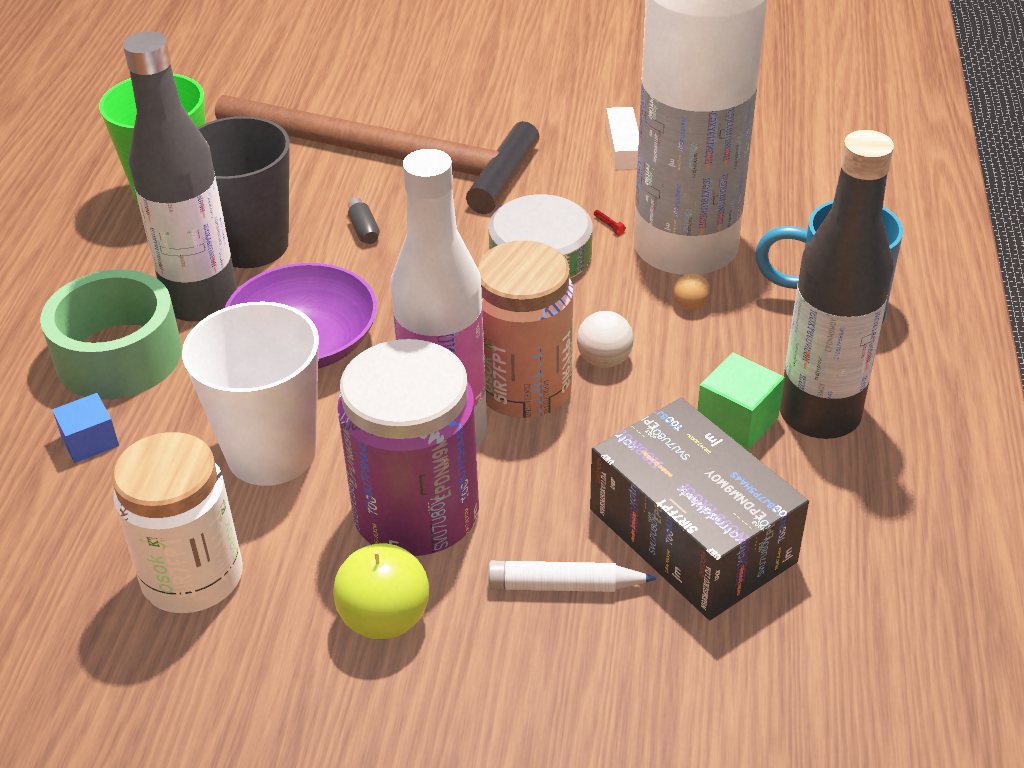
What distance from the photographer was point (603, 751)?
2.722ft

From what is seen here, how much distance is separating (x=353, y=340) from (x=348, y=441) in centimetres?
17.9

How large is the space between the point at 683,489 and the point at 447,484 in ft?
0.492

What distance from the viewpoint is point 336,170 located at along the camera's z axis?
1.271 m

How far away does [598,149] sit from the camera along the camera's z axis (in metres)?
1.287

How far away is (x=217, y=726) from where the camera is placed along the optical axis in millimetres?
847

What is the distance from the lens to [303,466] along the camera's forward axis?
994mm

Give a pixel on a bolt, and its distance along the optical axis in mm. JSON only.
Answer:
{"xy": [610, 222], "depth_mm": 1195}

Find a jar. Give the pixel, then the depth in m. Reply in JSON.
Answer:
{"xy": [526, 328], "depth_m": 0.967}

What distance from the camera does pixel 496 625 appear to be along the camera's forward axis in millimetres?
898

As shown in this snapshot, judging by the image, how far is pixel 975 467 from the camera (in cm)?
99.0

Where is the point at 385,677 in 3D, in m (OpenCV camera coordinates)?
(-0.078, 0.181, 0.870)

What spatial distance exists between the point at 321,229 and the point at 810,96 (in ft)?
1.607

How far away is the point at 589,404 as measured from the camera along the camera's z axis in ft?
3.424

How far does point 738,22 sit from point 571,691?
482 mm

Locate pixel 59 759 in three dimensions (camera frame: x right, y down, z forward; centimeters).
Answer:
(-26.7, 22.2, 83.2)

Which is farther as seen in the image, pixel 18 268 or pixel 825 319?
pixel 18 268

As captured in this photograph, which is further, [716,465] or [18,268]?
[18,268]

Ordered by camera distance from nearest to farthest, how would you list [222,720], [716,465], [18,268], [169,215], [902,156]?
1. [222,720]
2. [716,465]
3. [169,215]
4. [18,268]
5. [902,156]
